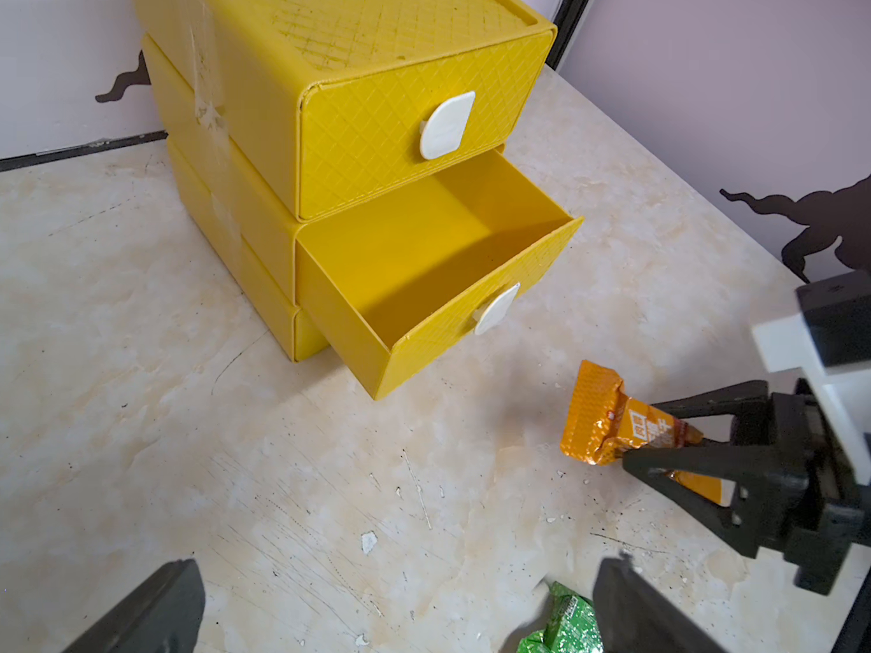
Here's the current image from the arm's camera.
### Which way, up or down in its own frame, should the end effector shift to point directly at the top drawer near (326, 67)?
up

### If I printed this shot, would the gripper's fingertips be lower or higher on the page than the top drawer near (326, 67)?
lower

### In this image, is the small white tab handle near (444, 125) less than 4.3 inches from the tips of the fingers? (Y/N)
N

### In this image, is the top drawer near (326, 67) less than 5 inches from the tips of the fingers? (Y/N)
N

